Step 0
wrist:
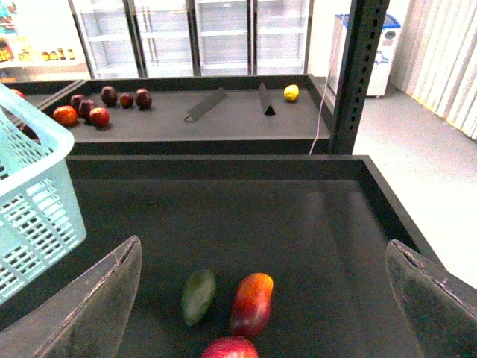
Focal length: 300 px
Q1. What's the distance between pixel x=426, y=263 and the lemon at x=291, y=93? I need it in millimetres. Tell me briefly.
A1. My estimate is 1365 mm.

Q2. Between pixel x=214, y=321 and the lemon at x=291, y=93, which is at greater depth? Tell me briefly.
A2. I'd go with the lemon at x=291, y=93.

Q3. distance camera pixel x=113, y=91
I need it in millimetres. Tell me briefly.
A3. Maybe 1389 mm.

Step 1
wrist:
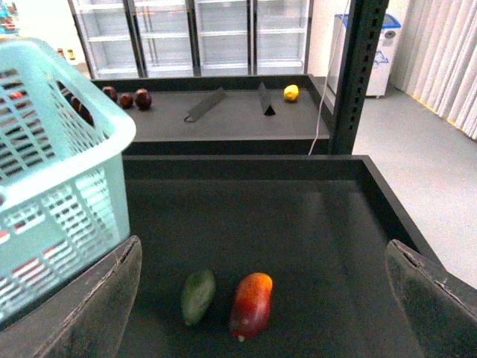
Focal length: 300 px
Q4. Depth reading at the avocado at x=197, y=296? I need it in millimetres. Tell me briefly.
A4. 492 mm, roughly.

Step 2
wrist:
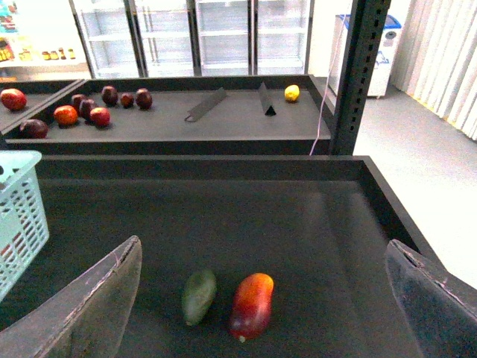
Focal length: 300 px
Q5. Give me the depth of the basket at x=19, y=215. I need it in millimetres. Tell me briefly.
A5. I'd estimate 534 mm.

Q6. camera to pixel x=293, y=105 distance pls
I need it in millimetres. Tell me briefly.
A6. It's 1333 mm away.

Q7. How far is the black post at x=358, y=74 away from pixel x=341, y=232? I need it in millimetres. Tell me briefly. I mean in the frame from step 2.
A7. Best guess: 379 mm.

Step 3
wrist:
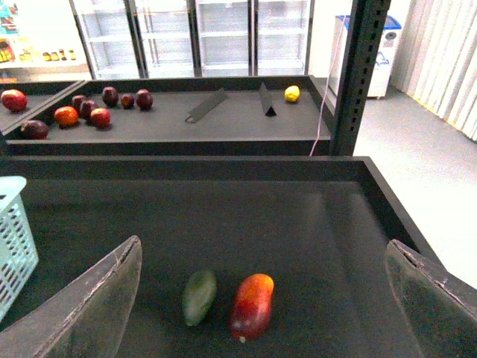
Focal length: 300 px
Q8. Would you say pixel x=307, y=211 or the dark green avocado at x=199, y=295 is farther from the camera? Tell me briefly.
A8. Pixel x=307, y=211 is more distant.

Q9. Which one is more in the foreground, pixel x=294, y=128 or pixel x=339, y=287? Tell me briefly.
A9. Pixel x=339, y=287 is in front.

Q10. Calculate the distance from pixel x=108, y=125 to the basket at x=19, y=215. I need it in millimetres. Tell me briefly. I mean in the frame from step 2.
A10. It comes to 738 mm.

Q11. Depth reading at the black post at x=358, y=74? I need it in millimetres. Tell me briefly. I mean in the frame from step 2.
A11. The camera is 713 mm from the black post at x=358, y=74.

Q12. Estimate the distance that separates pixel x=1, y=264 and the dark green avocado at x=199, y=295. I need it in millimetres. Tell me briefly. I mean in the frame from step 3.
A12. approx 328 mm

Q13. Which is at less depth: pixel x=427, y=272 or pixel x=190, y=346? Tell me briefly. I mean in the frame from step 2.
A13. Pixel x=427, y=272 is closest.

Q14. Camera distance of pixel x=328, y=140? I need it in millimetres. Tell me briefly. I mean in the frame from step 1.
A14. Maybe 894 mm.

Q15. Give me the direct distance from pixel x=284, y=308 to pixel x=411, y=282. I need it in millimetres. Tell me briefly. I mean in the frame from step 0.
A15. I get 466 mm.

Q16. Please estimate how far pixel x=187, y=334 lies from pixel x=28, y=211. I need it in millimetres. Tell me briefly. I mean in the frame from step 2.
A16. About 379 mm apart.

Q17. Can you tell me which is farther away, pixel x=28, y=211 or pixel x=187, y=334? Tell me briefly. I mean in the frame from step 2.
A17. Probably pixel x=28, y=211.

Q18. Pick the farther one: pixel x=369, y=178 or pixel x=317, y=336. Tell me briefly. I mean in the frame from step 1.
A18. Pixel x=369, y=178.

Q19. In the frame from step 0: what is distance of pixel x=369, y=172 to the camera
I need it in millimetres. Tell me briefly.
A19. That's 771 mm.

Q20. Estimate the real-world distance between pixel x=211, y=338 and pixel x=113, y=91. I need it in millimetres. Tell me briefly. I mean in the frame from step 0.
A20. It comes to 1266 mm.

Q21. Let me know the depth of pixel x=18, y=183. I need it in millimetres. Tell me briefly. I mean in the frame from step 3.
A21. That's 497 mm.

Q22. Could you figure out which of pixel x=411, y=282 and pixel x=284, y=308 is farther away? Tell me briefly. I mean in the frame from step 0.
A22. My answer is pixel x=284, y=308.

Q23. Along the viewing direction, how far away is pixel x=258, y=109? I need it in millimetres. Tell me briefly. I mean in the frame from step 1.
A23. That's 1308 mm.

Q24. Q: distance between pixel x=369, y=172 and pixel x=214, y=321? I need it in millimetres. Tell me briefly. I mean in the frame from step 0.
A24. Approximately 537 mm.

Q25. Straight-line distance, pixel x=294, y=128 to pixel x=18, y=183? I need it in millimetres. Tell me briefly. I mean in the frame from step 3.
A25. I get 890 mm.

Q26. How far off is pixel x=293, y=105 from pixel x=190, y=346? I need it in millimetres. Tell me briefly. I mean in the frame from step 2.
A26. It's about 1109 mm.

